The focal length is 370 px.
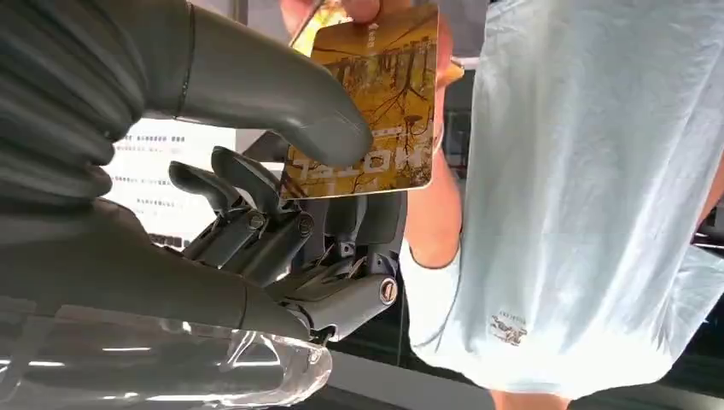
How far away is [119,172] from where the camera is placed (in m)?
3.223
